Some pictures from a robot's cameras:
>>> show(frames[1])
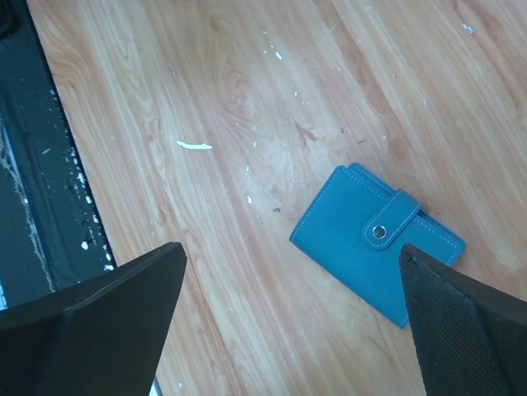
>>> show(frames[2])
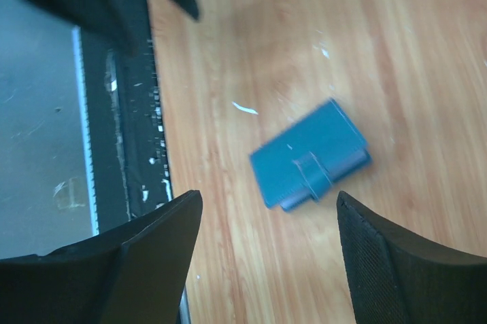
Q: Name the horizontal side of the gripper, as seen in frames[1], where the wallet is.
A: Right.
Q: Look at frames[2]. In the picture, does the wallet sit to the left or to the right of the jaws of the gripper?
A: Right.
